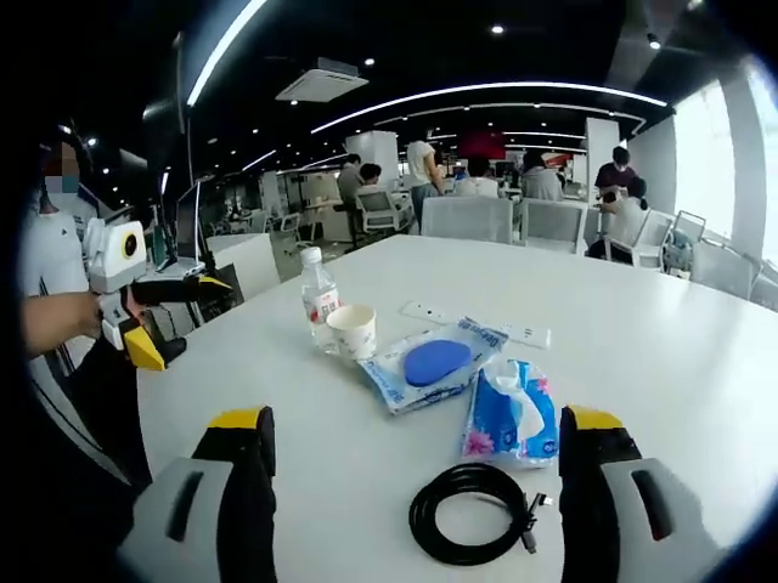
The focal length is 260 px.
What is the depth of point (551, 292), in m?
0.576
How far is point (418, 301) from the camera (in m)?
0.581
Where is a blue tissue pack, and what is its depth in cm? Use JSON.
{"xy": [514, 413], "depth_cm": 23.3}
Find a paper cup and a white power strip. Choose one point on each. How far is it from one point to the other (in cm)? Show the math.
Paper cup: at (353, 329), depth ≈ 34.9 cm
White power strip: at (525, 335), depth ≈ 42.6 cm
Offset across the image ≈ 28.7 cm
Depth offset = 42.6 − 34.9 = 7.7 cm
Straight-line distance = √(offset across the image² + depth offset²) = √(28.7² + 7.7²) = 29.7 cm
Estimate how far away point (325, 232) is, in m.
4.742
